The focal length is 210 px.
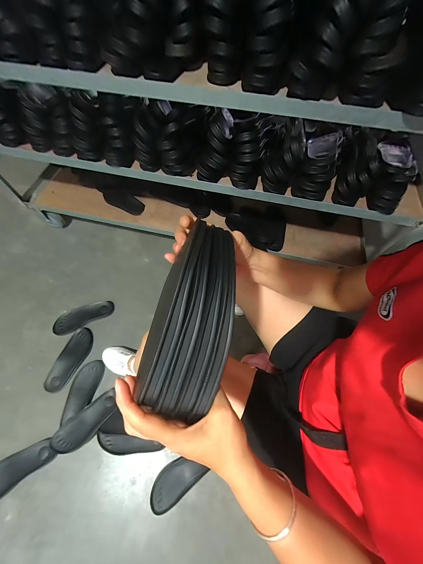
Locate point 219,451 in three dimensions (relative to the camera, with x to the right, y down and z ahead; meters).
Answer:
(0.008, 0.166, 0.210)

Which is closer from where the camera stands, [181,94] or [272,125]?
[181,94]

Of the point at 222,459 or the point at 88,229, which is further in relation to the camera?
the point at 88,229

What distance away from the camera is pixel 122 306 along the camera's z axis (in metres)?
0.927

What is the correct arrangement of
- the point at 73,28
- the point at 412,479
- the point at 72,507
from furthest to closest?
the point at 72,507
the point at 73,28
the point at 412,479

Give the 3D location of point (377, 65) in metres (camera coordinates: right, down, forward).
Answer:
(0.298, -0.388, 0.384)

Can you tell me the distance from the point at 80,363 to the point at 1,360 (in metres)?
0.298

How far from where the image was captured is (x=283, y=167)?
58.3 centimetres

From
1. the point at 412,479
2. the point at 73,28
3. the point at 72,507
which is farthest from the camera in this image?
the point at 72,507

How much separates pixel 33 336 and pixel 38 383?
7.56 inches

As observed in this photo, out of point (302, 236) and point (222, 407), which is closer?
point (222, 407)

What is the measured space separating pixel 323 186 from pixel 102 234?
1.007 m

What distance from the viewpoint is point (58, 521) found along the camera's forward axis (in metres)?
0.630

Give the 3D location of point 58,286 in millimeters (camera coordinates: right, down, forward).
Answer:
(-687, 20, 960)

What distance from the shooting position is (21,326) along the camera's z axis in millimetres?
877

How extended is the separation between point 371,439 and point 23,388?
1028 millimetres

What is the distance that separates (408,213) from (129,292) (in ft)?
3.602

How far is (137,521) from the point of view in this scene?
2.079 ft

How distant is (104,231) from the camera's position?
3.632ft

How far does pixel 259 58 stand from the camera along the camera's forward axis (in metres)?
0.415

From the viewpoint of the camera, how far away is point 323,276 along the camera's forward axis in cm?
39.1

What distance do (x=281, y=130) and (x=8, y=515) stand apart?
141.6 centimetres

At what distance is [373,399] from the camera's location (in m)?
0.250
